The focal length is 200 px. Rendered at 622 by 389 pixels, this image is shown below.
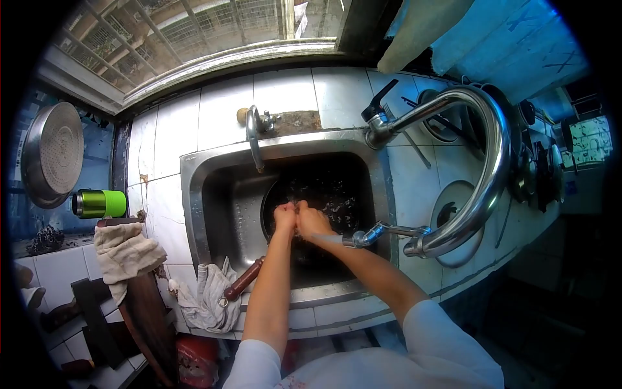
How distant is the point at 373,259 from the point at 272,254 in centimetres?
20.7

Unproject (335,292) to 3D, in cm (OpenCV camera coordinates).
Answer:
(5.1, 22.1, 44.4)

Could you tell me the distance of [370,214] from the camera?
0.478m

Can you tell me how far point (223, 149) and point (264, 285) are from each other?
31.2cm

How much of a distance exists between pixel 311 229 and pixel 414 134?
0.354m

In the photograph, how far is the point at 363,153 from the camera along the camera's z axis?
0.457m

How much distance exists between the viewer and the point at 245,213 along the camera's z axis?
0.637 m

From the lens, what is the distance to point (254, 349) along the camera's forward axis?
22.8 centimetres

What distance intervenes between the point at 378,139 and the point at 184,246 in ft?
1.725

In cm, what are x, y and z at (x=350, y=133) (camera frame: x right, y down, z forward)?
(8.4, -15.4, 43.8)

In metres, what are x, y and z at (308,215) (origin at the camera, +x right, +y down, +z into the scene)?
(-0.015, 0.037, 0.471)

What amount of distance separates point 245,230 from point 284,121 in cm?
38.7

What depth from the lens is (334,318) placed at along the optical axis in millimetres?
444

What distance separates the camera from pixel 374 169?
456 millimetres

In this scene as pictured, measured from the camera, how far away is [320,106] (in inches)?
17.46

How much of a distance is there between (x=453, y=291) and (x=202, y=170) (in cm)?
79.5

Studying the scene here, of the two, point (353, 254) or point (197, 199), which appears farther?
point (197, 199)

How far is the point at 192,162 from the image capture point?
41.0 cm

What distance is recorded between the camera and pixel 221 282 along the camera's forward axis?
16.26 inches
